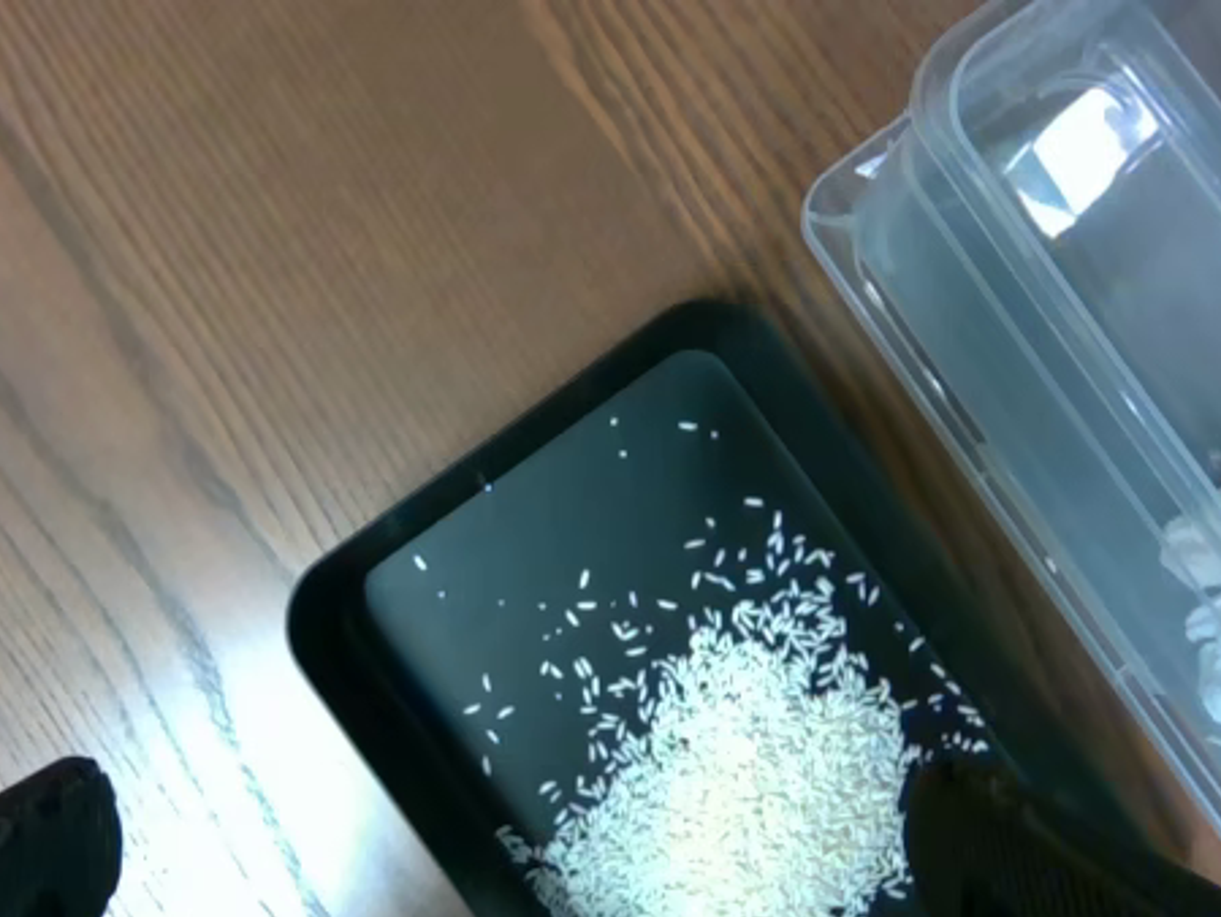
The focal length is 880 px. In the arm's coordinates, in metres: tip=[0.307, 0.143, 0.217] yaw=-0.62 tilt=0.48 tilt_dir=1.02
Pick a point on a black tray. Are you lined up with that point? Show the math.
Black tray: at (584, 492)
Spot straight below the gripper: (520, 599)
Gap right in the picture ~ 0.023 m
Gap up in the picture ~ 0.038 m
Picture right, in the arm's axes = (cos(yaw), sin(yaw)) = (cos(-0.62), sin(-0.62)) = (0.814, -0.581)
Picture up, in the arm's axes = (-sin(yaw), cos(yaw)) = (0.581, 0.814)
Move = gap right * picture right + gap up * picture up = 0.023 * (0.814, -0.581) + 0.038 * (0.581, 0.814) = (0.041, 0.018) m
Target = tip + move = (0.307, 0.143) + (0.041, 0.018) = (0.348, 0.161) m
Distance to move = sqrt(0.041**2 + 0.018**2) = 0.045 m
Lined up (within 0.02 m)? 0.045 >= 0.02, so no
